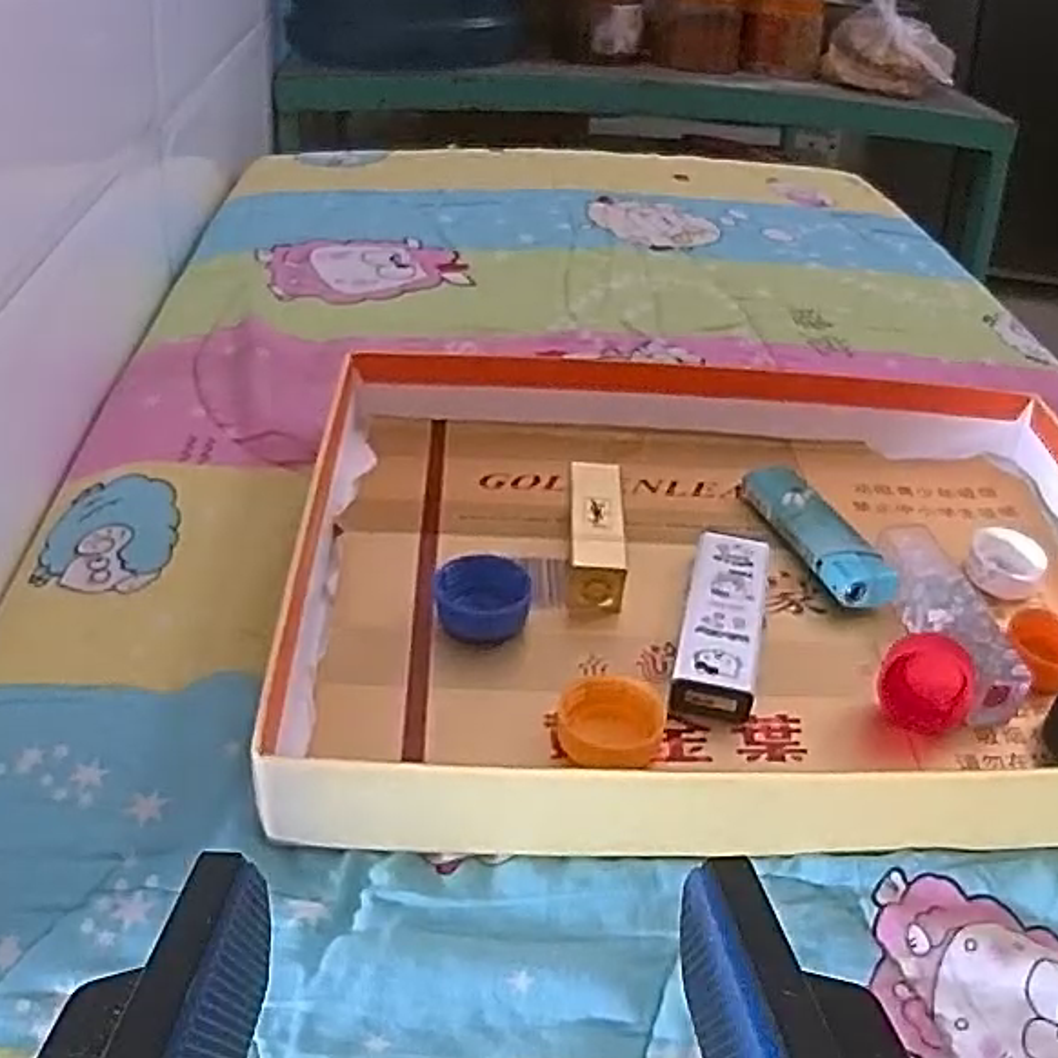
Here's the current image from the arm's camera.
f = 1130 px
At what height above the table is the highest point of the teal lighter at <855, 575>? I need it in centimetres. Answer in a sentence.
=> Its top is 1.9 cm up.
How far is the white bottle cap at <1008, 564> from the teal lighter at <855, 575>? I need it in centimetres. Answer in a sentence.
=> It's about 7.7 cm.
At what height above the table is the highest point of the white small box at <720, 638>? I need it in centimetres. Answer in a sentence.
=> It reaches 1.7 cm.
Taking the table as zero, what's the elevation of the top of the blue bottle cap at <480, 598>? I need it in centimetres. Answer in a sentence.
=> It reaches 1.7 cm.
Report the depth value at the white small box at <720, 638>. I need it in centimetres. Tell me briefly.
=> Roughly 33.8 cm.
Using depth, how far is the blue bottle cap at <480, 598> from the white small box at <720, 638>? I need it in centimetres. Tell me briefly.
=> 7.7 cm or so.
